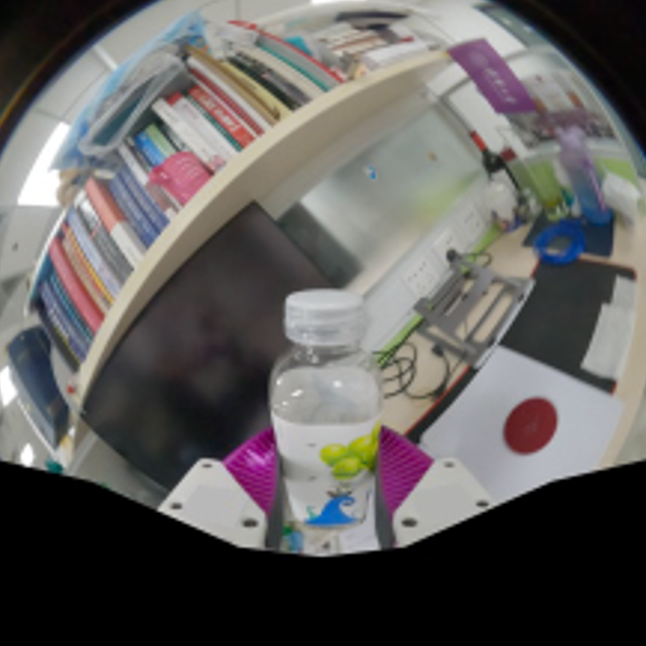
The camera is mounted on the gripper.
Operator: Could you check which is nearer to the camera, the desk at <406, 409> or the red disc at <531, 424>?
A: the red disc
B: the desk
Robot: A
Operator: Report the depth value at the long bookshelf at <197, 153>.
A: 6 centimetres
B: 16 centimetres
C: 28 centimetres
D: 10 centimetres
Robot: C
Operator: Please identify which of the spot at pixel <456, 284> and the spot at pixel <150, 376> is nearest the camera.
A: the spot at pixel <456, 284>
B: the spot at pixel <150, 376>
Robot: B
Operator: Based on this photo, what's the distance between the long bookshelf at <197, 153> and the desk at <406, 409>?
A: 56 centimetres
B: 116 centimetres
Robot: A
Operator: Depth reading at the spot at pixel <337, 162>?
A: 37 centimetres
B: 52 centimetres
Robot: B
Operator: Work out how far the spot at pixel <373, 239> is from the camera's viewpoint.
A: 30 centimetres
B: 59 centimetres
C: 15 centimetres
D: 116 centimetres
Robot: B
